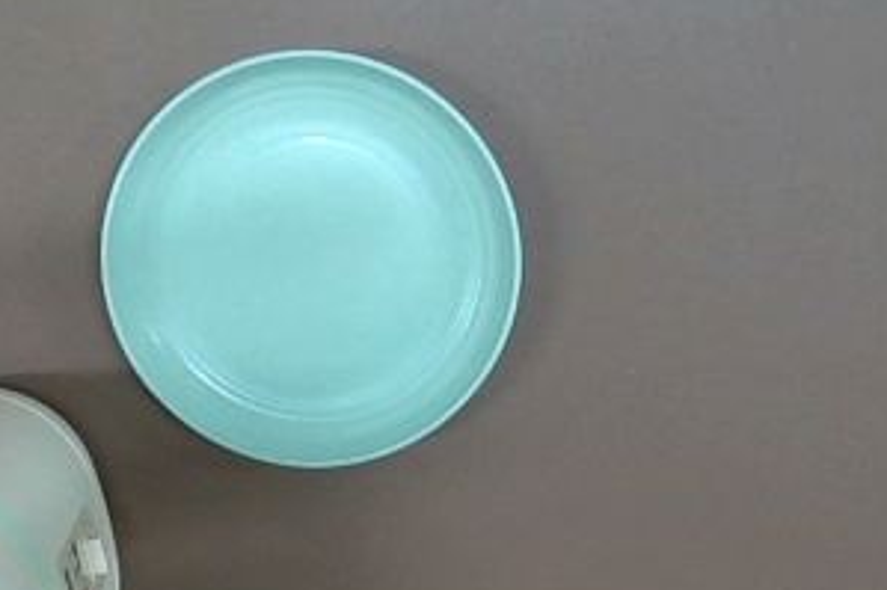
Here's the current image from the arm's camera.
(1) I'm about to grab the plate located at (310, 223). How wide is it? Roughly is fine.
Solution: 199 millimeters or so.
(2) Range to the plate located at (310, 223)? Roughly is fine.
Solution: Looks like 553 millimeters.
